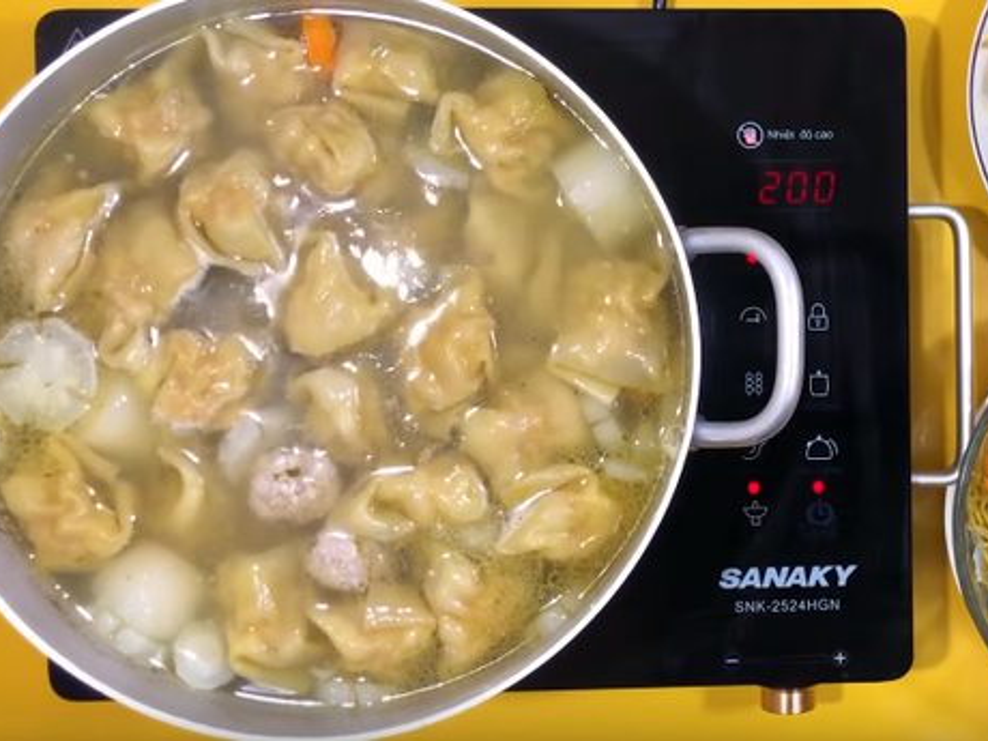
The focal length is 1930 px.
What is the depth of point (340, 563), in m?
0.712
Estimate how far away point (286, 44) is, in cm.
70.9
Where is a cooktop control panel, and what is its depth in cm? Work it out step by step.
Position in the image: (843, 449)
Endpoints: (720, 11), (797, 681)
Size in pixels = √((797 - 720)² + (681 - 11)²) = 674 px
Real size ≈ 28.0 cm
Distance from the camera = focal length · real size / size in pixels = 1930 · 28.0 / 674 = 80.2 cm
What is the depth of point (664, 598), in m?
0.798
